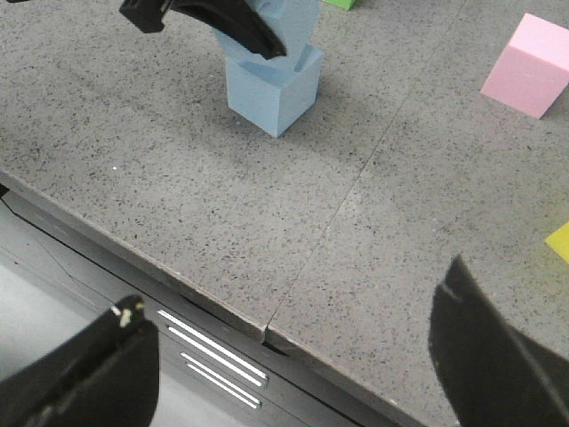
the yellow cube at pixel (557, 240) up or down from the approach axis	down
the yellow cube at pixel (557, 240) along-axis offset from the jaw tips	223 millimeters
